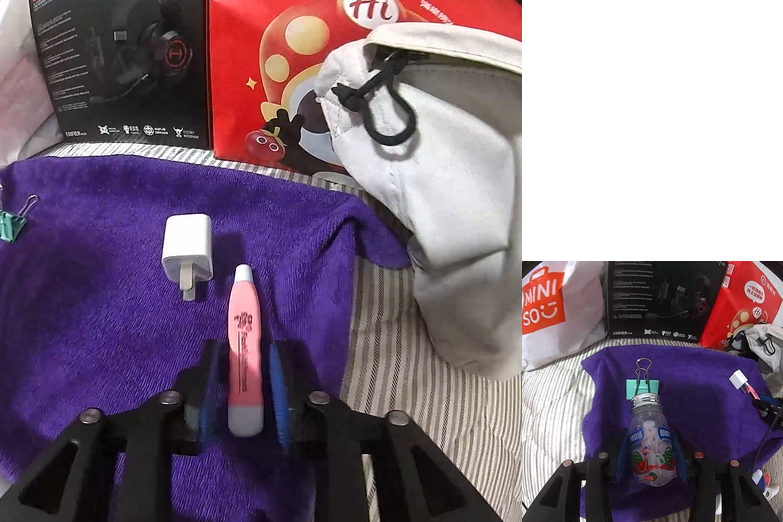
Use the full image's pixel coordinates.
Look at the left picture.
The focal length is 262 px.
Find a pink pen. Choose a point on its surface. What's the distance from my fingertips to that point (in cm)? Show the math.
Where the fingertips would meet: at (246, 352), depth ~ 12.9 cm
Pink pen: at (244, 353), depth ~ 11.8 cm
Ahead = object depth - fingertip depth = 11.8 - 12.9 = -1.1 cm
Right of the fingertips ~ -0.1 cm
Down from the fingertips ~ -0.3 cm
Straight-line distance = sqrt(ahead**2 + right**2 + down**2) = sqrt((-1.1)**2 + (-0.1)**2 + (-0.3)**2) = 1.1 cm
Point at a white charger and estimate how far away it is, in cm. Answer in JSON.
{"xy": [187, 247], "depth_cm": 12.8}
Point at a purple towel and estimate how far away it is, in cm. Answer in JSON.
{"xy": [90, 332], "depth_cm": 13.0}
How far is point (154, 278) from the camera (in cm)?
14.8
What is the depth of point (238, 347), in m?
0.119
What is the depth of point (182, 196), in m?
0.162
